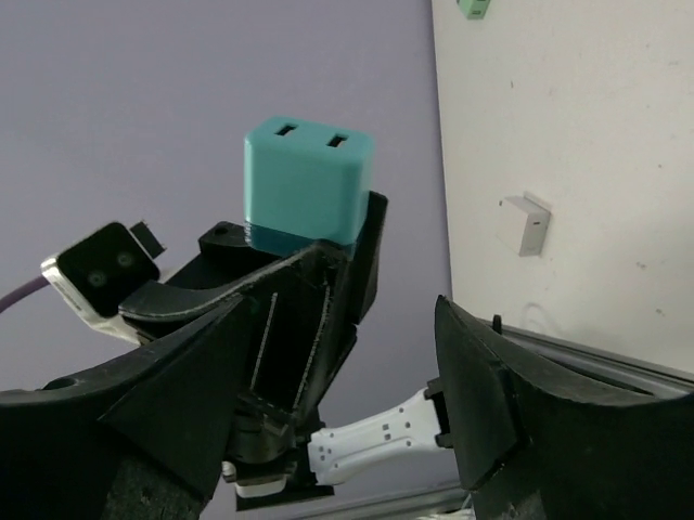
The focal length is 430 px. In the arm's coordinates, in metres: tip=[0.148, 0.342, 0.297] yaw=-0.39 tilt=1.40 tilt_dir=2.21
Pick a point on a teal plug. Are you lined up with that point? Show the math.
Teal plug: at (307, 170)
Spot straight below the gripper: (340, 310)
Offset right in the picture ≈ -0.005 m
Offset up in the picture ≈ 0.047 m
Picture right, in the arm's axes = (cos(yaw), sin(yaw)) = (cos(-0.39), sin(-0.39)) = (0.925, -0.380)
Picture up, in the arm's axes = (-sin(yaw), cos(yaw)) = (0.380, 0.925)
Move = offset right · picture right + offset up · picture up = -0.005 · (0.925, -0.380) + 0.047 · (0.380, 0.925) = (0.013, 0.045) m
Goal = tip + move = (0.148, 0.342) + (0.013, 0.045) = (0.161, 0.387) m
Length of the move = √(0.013² + 0.045²) = 0.047 m
Lined up (within 0.02 m)? 0.047 ≥ 0.02, so no
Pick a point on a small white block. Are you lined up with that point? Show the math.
Small white block: at (524, 221)
Spot straight below the gripper: (340, 310)
Offset right in the picture ≈ -0.292 m (measured parallel to the ground, though from here the point appears right of the landing spot)
Offset up in the picture ≈ -0.057 m (measured parallel to the ground, though from here the point appears above the landing spot)
Picture right, in the arm's axes = (cos(yaw), sin(yaw)) = (cos(-0.39), sin(-0.39)) = (0.925, -0.380)
Picture up, in the arm's axes = (-sin(yaw), cos(yaw)) = (0.380, 0.925)
Move = offset right · picture right + offset up · picture up = -0.292 · (0.925, -0.380) + (-0.057) · (0.380, 0.925) = (-0.292, 0.058) m
Goal = tip + move = (0.148, 0.342) + (-0.292, 0.058) = (-0.144, 0.400) m
Length of the move = √((-0.292)² + 0.058²) = 0.298 m
Lined up (within 0.02 m)? 0.298 ≥ 0.02, so no
